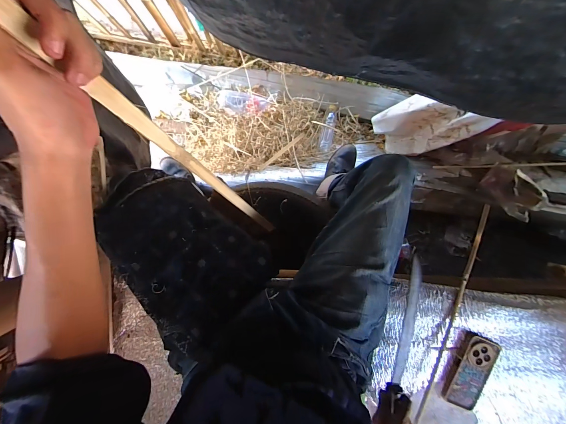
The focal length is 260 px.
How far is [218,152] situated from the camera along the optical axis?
104.4 cm

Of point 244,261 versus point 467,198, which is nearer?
point 244,261

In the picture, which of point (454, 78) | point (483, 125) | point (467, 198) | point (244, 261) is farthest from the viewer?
point (467, 198)

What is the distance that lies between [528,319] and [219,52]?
1.396 meters

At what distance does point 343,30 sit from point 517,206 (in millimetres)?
1047

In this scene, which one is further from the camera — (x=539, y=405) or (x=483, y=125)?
(x=483, y=125)

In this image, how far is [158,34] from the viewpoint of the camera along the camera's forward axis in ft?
3.871

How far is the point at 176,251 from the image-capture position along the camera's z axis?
1.561 feet

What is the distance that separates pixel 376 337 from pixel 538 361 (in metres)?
0.413

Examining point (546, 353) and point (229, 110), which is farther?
point (229, 110)

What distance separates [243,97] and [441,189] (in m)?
0.873

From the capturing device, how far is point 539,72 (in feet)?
1.583

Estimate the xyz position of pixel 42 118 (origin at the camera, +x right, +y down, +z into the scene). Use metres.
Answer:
(-0.158, -0.061, 0.173)

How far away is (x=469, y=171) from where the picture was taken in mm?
1100

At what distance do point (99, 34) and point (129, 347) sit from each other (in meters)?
1.289

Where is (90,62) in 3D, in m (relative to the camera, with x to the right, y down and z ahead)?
(-0.138, -0.108, 0.189)

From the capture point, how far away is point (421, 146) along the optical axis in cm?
105.4

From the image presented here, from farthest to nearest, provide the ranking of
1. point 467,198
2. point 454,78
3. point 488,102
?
point 467,198
point 488,102
point 454,78

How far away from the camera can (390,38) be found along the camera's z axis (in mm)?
479

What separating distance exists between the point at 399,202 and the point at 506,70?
1.026ft

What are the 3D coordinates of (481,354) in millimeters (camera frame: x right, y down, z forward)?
(458, 329, 591)

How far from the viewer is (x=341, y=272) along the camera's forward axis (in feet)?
1.578

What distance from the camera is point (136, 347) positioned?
58.0cm
